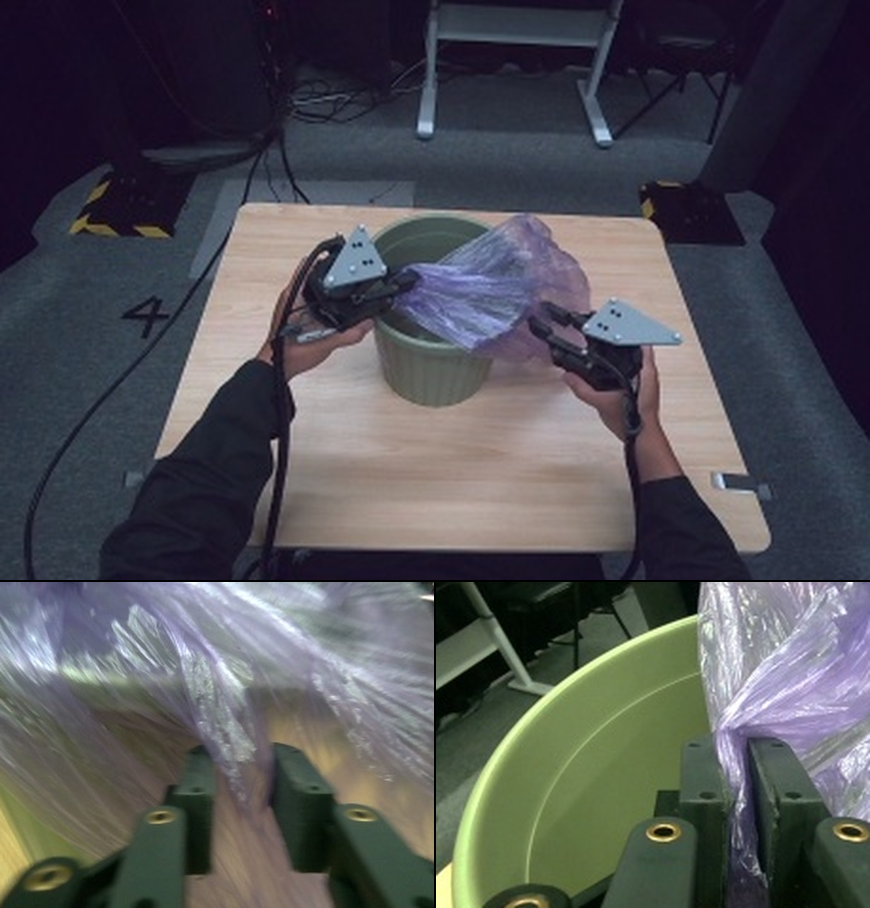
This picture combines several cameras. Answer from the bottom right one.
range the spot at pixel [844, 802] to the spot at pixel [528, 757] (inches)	5.4
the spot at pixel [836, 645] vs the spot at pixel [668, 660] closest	spot at pixel [836, 645]
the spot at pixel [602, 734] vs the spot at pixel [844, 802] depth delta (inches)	4.6
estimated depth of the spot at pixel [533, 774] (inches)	7.6
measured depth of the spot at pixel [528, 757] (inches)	7.6
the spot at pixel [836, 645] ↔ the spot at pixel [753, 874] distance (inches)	3.6
